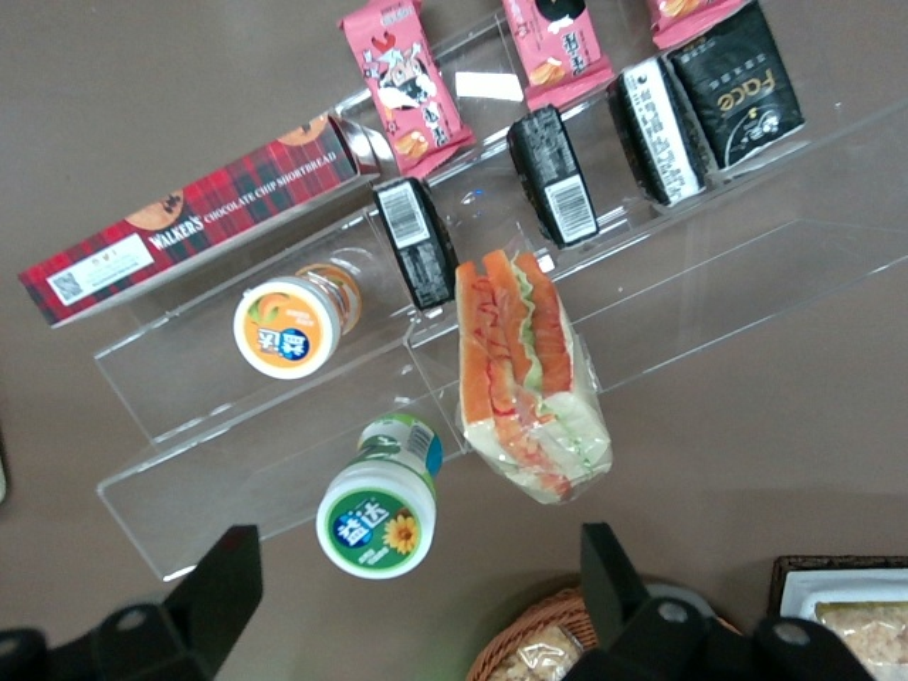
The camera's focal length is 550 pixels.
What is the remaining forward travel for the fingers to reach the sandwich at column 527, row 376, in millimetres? Looks like 66 mm.
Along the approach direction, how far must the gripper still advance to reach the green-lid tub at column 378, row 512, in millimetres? Looks like 92 mm.
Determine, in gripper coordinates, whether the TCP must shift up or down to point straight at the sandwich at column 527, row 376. In the gripper's own frame, pointing straight at the sandwich at column 527, row 376 requires the gripper to move up.
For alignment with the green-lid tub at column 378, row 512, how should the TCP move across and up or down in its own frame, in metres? It's 0.029 m to the left and 0.038 m down in the gripper's frame.
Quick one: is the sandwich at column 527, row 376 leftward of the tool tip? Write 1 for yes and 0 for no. 0
